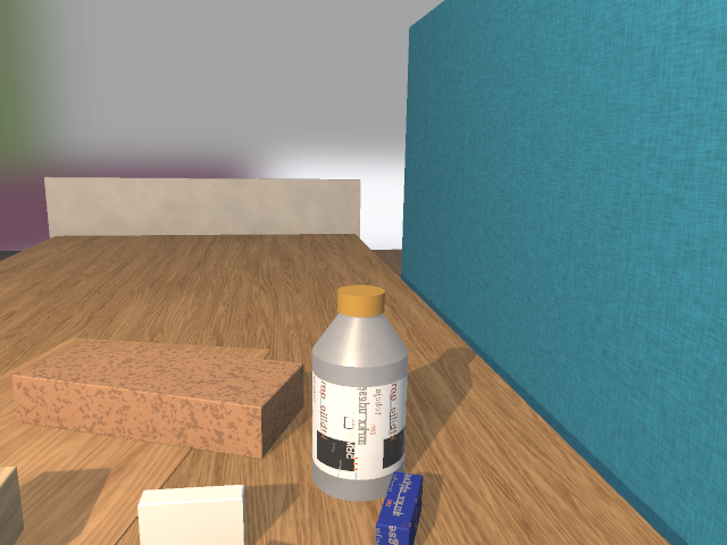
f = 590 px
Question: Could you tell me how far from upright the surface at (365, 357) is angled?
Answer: ~35°

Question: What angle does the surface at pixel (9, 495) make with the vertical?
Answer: ~0°

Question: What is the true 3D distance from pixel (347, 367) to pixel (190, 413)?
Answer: ~14 centimeters

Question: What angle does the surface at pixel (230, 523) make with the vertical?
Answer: ~0°

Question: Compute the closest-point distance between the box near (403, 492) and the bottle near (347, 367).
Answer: ~1 centimeter

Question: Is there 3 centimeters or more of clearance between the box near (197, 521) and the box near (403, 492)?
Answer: yep

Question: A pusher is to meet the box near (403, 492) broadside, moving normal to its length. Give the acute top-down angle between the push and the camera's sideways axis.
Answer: ~13°

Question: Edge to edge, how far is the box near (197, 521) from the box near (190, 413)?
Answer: ~8 centimeters

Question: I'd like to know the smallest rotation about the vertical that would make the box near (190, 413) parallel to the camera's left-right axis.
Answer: ~14°

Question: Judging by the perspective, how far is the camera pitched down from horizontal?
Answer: ~12°

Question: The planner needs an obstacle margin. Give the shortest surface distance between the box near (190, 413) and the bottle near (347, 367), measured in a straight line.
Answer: ~4 centimeters

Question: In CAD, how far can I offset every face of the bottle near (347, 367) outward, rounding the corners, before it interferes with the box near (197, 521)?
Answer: ~6 centimeters

